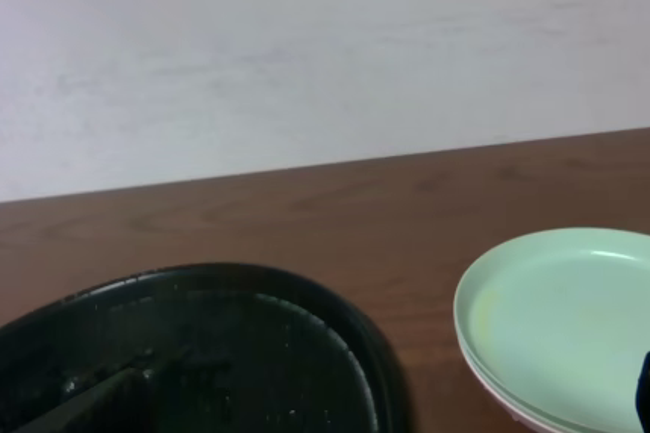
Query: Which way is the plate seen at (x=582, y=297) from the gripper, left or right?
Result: The plate seen at (x=582, y=297)? right.
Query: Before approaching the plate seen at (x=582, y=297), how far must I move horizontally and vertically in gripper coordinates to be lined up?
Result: It's 0.139 m to the right and 0.119 m down.
